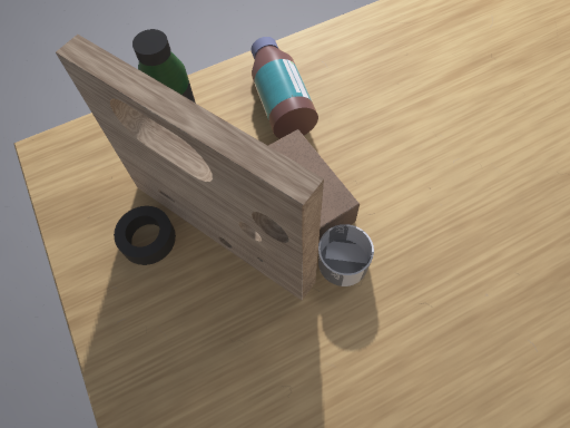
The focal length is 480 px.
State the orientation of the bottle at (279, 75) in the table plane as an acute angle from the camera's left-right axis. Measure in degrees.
72
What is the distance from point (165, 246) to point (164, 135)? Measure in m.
0.120
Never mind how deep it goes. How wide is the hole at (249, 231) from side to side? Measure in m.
0.022
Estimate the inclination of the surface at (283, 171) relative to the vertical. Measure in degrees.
90
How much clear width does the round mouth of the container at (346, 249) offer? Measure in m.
0.045
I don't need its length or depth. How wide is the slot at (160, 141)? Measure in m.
0.049
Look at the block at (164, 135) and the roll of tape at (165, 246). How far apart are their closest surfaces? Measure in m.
0.009
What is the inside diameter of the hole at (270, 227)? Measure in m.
0.032
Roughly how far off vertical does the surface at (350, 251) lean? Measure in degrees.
90
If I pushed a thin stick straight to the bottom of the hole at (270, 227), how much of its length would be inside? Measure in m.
0.009
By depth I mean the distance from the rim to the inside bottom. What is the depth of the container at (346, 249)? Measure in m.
0.029
